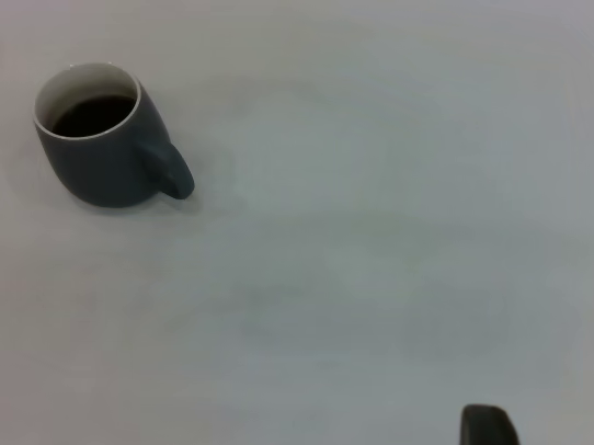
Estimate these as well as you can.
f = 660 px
Q1. How broad is the cup @ (103, 134)? Report lengths in centimeters. Spell it out.
A1. ten centimetres

Q2. What distance separates the cup @ (103, 134) from the camera? Report lengths in centimeters. Spell it out.
A2. fifty centimetres

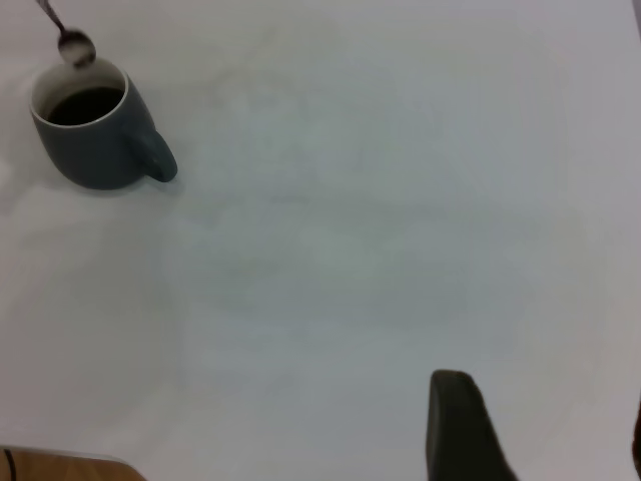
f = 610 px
Q3. What distance separates the cup @ (103, 152) from the camera? Report lengths in centimeters. Spell it out.
A3. fifty-three centimetres

